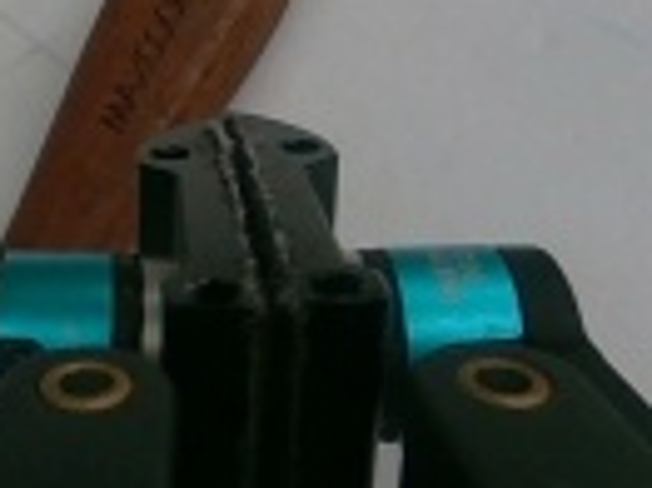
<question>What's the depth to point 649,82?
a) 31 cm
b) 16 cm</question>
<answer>b</answer>
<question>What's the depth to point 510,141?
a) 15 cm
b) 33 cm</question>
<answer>a</answer>
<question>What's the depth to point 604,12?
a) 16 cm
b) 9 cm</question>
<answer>a</answer>
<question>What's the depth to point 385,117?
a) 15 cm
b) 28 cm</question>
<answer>a</answer>
